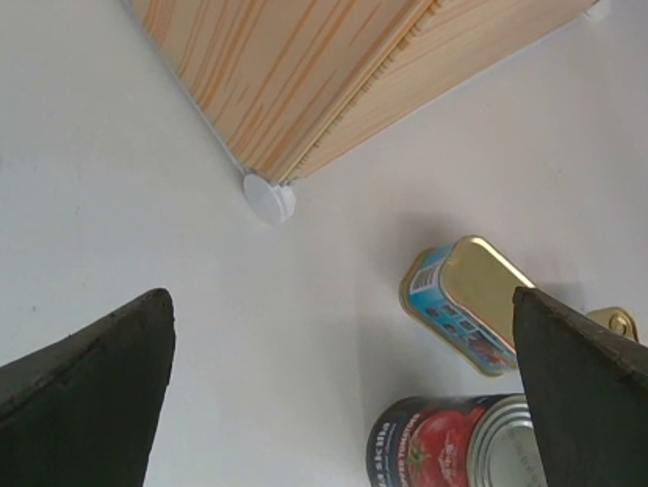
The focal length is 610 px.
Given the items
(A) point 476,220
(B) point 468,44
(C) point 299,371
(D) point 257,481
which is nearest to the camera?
(B) point 468,44

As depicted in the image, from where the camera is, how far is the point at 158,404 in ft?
0.47

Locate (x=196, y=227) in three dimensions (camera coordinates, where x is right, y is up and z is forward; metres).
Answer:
(-0.077, 0.010, 0.373)

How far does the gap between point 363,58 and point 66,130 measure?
0.659 feet

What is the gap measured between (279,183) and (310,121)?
7.6cm

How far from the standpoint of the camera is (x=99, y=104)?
0.37m

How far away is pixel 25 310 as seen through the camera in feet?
1.08

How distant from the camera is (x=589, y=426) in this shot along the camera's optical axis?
10.1cm

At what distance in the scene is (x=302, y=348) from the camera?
14.94 inches

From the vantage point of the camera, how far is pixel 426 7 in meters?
0.21

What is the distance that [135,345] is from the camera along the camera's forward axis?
12.4 centimetres

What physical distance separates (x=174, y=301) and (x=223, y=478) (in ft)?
0.34

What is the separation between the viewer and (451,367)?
0.42 meters

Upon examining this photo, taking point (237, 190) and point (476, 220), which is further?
point (476, 220)

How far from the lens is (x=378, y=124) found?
38.2cm

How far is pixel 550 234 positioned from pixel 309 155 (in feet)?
0.81

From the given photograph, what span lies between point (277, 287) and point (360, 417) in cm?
9.6

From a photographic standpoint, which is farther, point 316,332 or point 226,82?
point 316,332

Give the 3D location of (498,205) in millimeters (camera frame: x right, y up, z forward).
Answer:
(135, 29, 466)

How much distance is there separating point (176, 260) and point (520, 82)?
326 mm

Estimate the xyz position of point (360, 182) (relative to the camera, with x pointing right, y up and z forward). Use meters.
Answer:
(0.026, 0.043, 0.424)

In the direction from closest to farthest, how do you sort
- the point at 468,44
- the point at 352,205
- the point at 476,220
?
the point at 468,44 → the point at 352,205 → the point at 476,220

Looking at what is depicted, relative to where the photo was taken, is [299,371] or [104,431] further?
[299,371]
